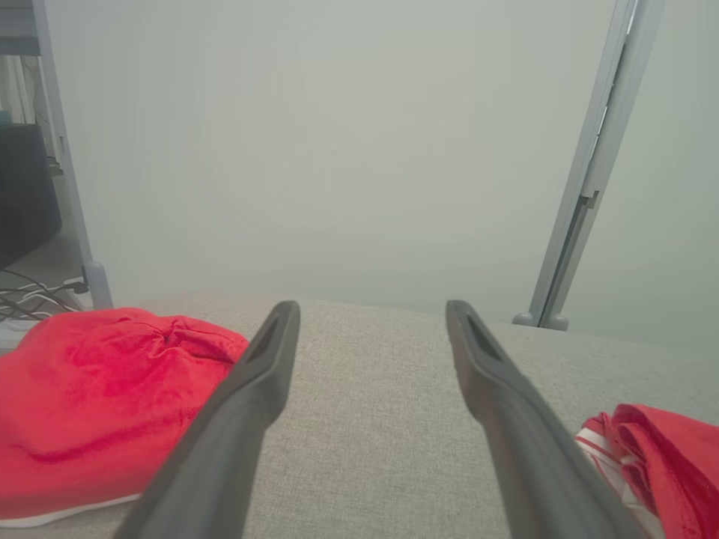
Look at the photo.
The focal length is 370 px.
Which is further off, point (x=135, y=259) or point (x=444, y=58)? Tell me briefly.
point (x=135, y=259)
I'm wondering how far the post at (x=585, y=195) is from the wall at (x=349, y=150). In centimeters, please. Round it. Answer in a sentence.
They're about 43 centimetres apart.
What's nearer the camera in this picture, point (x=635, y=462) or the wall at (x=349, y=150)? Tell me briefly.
Point (x=635, y=462), it seems.
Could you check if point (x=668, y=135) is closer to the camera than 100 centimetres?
Yes.
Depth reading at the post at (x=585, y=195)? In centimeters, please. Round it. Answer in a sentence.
The camera is 65 centimetres from the post at (x=585, y=195).
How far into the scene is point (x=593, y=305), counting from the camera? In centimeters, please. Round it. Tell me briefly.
Maybe 71 centimetres.
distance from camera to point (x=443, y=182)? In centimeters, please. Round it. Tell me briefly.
66 centimetres, roughly.
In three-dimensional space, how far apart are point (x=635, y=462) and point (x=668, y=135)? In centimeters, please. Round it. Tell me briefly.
Close to 63 centimetres.
